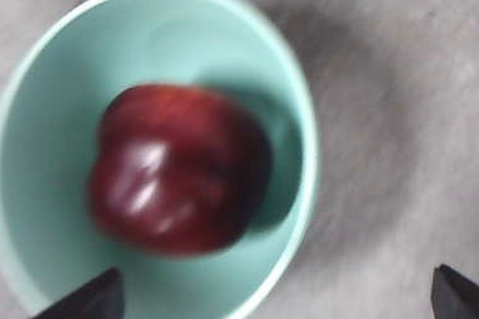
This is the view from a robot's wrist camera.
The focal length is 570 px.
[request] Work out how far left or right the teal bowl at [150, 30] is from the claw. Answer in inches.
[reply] 1.8 inches left
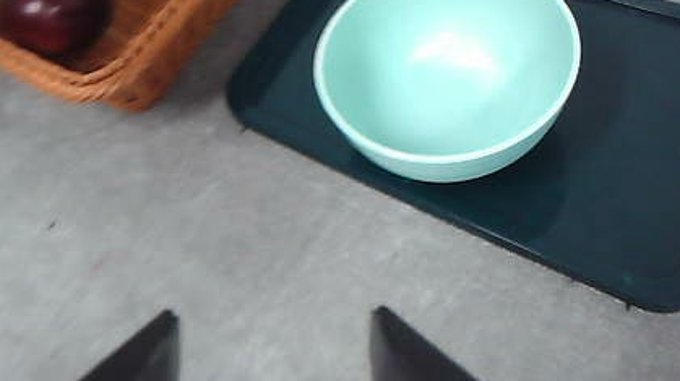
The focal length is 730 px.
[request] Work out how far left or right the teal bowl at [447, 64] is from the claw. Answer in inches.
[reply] 3.8 inches right
